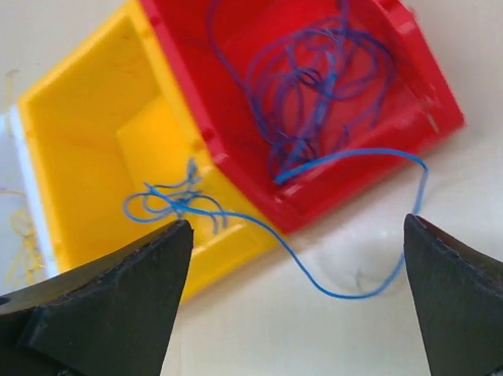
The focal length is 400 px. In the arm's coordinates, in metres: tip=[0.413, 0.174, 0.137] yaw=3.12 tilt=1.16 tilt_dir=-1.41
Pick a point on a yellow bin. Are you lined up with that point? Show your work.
Yellow bin: pixel (110, 128)
Going straight down, the gripper lands at: (375, 248)
Gap right in the image ≈ -0.212 m
Gap up in the image ≈ 0.105 m
Image right, in the arm's axes = (cos(yaw), sin(yaw)) = (cos(3.12), sin(3.12)) = (-1.000, 0.022)
Image up, in the arm's axes = (-sin(yaw), cos(yaw)) = (-0.022, -1.000)
Move = gap right × image right + gap up × image up = -0.212 × (-1.000, 0.022) + 0.105 × (-0.022, -1.000) = (0.210, -0.110) m
New position = tip + move = (0.413, 0.174) + (0.210, -0.110) = (0.623, 0.064) m
Distance to move = √(0.210² + (-0.110)²) = 0.237 m
Lined up (within 0.02 m)? 0.237 ≥ 0.02, so no
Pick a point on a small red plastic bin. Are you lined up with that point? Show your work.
Small red plastic bin: pixel (266, 10)
Going straight down, the gripper lands at: (375, 248)
Gap right in the image ≈ -0.070 m
Gap up in the image ≈ 0.181 m
Image right, in the arm's axes = (cos(yaw), sin(yaw)) = (cos(3.12), sin(3.12)) = (-1.000, 0.022)
Image up, in the arm's axes = (-sin(yaw), cos(yaw)) = (-0.022, -1.000)
Move = gap right × image right + gap up × image up = -0.070 × (-1.000, 0.022) + 0.181 × (-0.022, -1.000) = (0.066, -0.183) m
New position = tip + move = (0.413, 0.174) + (0.066, -0.183) = (0.479, -0.009) m
Distance to move = √(0.066² + (-0.183)²) = 0.195 m
Lined up (within 0.02 m)? 0.195 ≥ 0.02, so no
